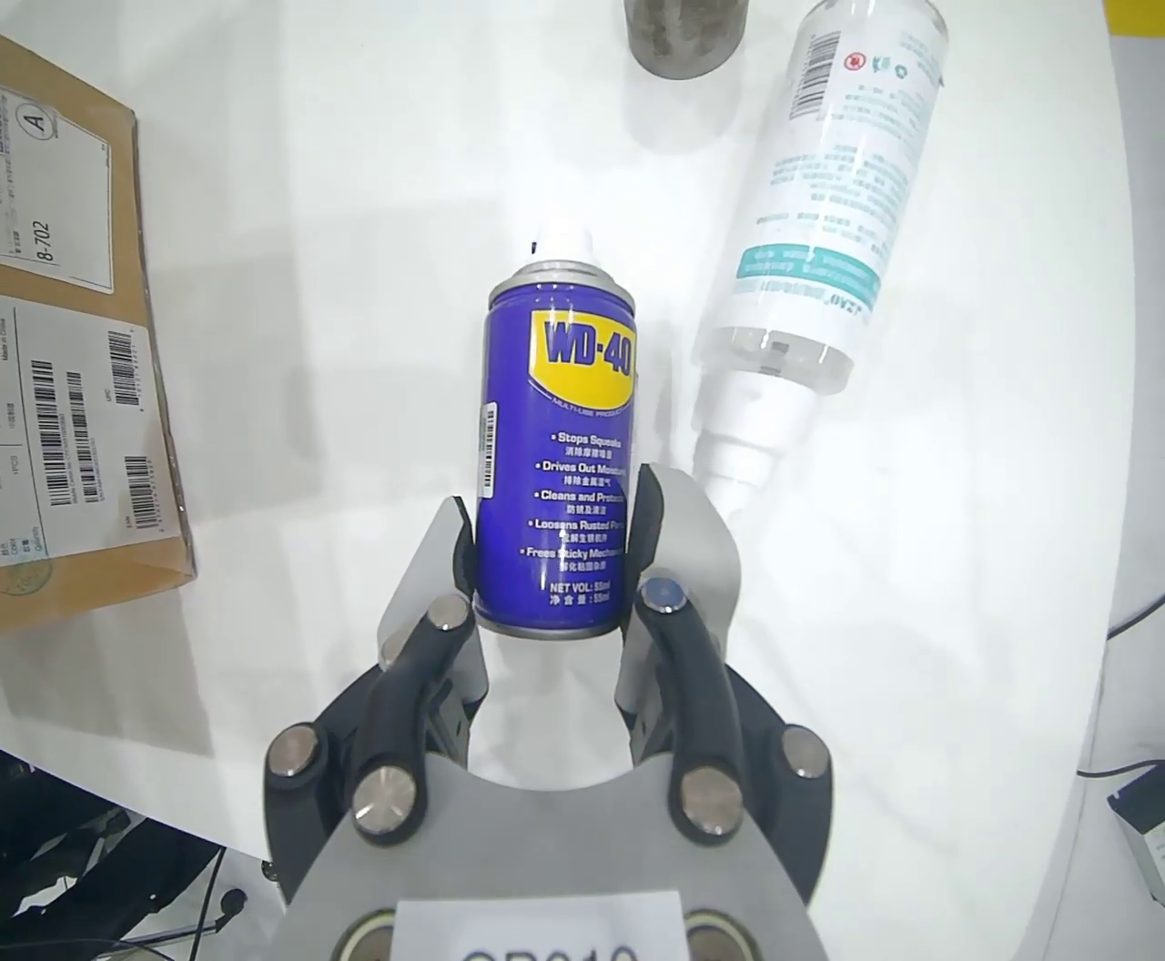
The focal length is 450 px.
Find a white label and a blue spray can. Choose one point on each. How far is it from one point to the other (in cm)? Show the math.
White label: at (820, 208), depth ≈ 10.2 cm
Blue spray can: at (555, 447), depth ≈ 10.8 cm
Offset across the image ≈ 8.6 cm
Depth offset = 10.8 - 10.2 = 0.6 cm
Distance = sqrt(offset across the image^2 + depth offset^2) = sqrt(8.6^2 + 0.6^2) = 8.6 cm
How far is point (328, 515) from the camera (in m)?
0.192
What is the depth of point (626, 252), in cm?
15.3
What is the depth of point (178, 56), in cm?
18.9
